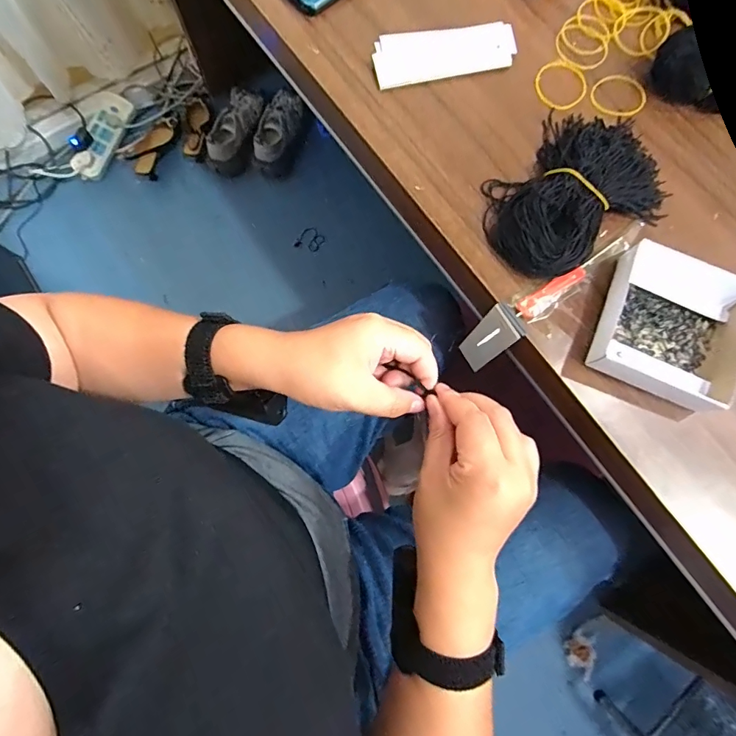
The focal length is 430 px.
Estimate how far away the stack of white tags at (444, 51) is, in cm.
40.0
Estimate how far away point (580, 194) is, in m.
0.340
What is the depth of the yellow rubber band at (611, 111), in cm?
39.8
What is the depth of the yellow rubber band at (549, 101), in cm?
39.9
